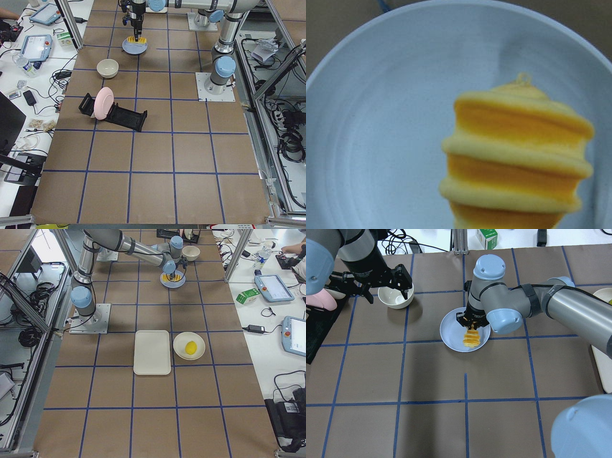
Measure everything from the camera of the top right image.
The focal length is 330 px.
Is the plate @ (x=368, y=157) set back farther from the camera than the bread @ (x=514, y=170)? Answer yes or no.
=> Yes
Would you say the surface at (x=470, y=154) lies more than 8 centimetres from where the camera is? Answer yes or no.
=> Yes
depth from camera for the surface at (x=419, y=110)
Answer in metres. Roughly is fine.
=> 0.20 metres
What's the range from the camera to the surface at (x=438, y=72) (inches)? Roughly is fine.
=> 7 inches
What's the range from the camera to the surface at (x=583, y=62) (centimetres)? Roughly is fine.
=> 16 centimetres
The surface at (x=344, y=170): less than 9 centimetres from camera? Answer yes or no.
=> No
